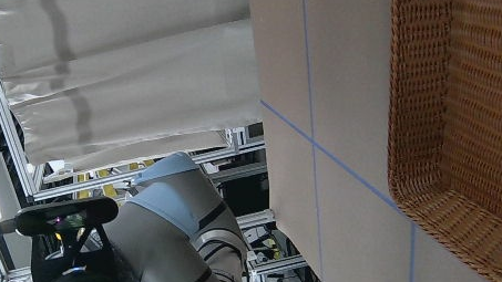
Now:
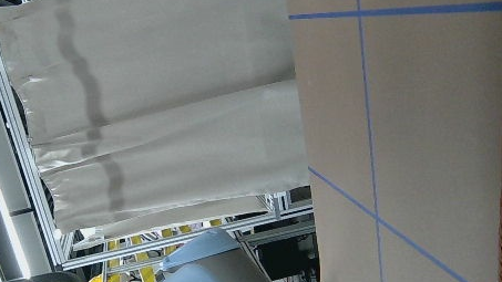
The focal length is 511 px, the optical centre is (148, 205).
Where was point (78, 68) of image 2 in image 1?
[45, 2]
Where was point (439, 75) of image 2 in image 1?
[359, 12]
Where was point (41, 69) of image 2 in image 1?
[9, 1]
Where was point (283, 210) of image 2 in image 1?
[241, 145]
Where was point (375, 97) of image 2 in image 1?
[312, 32]
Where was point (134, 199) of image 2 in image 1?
[101, 133]
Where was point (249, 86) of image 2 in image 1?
[212, 24]
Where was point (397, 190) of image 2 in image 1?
[328, 116]
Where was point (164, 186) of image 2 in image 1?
[130, 120]
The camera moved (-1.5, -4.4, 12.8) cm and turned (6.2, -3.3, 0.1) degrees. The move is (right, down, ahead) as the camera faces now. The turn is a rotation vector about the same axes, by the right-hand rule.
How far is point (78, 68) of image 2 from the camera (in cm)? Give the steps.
Same point in image 1: (45, 2)
Lens distortion: small
With the camera's turn undone = (45, 2) rotated by (-6.2, 3.3, -0.1) degrees = (78, 65)
Shift in y = 65 - 68 = -3 px, too small to triangulate
Depth ≈ 190.3 cm
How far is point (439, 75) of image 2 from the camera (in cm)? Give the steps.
Same point in image 1: (359, 12)
Lens distortion: small
With the camera's turn undone = (359, 12) rotated by (-6.2, 3.3, -0.1) degrees = (386, 69)
Shift in x = 386 - 439 = -53 px
Pixels from centre = 386 - 148 = 238 px
Depth = (focal length * move right - pixels from centre * move ahead) / shift = (511 * (-1.5) - 238 * 12.8) / (-53) = (-766.5 - 3046.4) / (-53) = -3812.9 / (-53) = 71.9 cm
